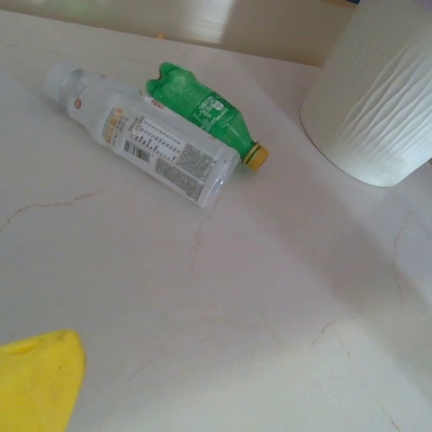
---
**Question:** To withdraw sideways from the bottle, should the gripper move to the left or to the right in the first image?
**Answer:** Right.

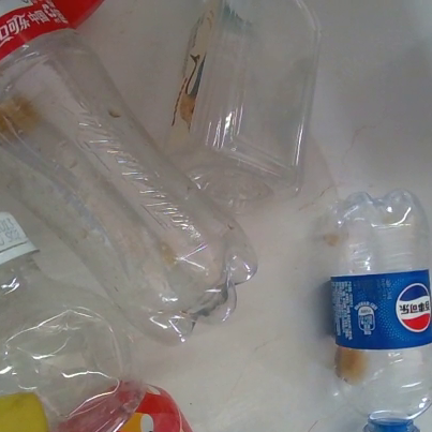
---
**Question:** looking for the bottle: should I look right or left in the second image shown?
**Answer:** Right.

